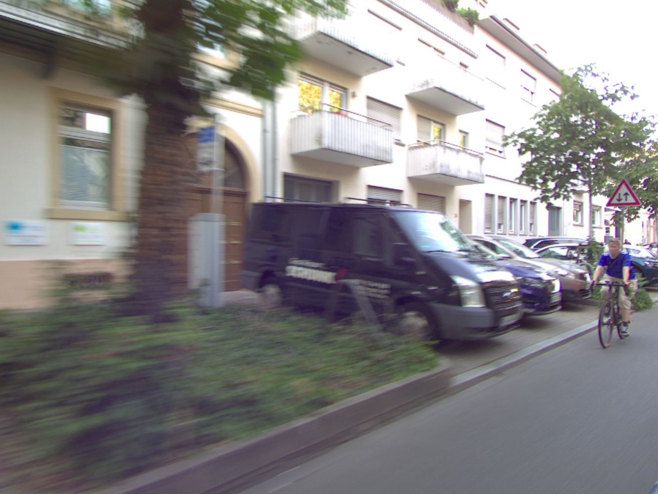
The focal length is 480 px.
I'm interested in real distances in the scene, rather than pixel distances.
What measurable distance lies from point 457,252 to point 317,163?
23.7ft

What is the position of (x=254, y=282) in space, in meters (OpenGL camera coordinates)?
(-1.40, -0.64, -8.80)

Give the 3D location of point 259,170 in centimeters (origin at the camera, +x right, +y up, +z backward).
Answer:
(-175, 184, -1182)

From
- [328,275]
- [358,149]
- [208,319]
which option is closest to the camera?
[208,319]

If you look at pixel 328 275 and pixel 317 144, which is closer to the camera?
pixel 328 275

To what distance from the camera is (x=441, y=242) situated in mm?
7233

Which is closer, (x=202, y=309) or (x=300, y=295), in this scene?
(x=202, y=309)

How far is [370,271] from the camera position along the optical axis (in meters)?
7.04

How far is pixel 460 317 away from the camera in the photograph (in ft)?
20.2

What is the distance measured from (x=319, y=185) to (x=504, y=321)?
29.3 ft

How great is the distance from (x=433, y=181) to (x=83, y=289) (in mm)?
16087

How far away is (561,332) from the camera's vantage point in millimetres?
8315

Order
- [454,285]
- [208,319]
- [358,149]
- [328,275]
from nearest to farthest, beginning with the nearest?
[454,285]
[208,319]
[328,275]
[358,149]

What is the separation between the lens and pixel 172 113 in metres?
3.48

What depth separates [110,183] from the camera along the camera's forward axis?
29.9 ft

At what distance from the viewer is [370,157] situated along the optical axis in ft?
44.1

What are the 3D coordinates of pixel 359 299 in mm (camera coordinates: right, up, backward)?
(402, -674, -6390)

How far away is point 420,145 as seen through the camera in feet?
54.3

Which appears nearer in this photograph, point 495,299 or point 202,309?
point 495,299

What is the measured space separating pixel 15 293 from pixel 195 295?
3331 millimetres

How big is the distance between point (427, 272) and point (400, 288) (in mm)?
454

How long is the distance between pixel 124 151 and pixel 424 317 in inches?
259

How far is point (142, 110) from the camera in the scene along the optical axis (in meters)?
3.47
